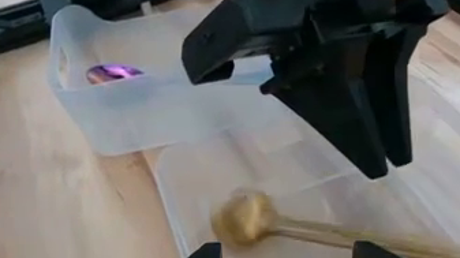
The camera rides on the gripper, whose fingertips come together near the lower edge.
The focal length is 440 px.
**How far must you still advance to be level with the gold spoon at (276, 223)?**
The gold spoon at (276, 223) is 20.5 cm ahead.

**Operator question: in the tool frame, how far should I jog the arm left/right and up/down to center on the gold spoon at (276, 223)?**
You'd move 0.8 cm right and 9.1 cm down.

